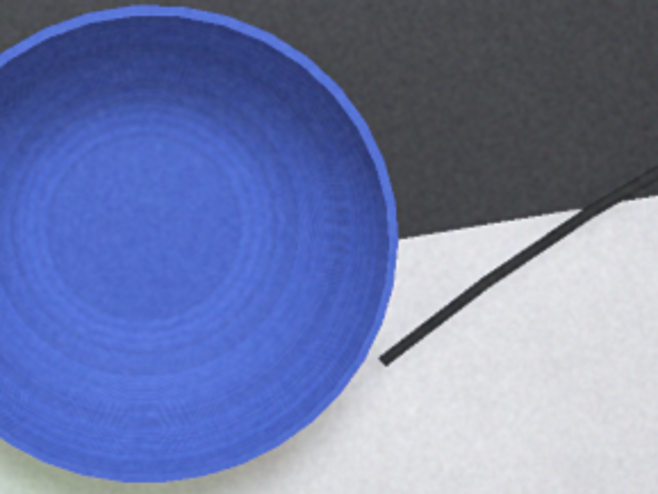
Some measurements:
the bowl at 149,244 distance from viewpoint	0.420 m
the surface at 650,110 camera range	0.447 m
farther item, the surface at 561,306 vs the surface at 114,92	the surface at 561,306
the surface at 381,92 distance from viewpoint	0.425 m
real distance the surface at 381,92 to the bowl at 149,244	0.101 m
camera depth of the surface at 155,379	0.427 m
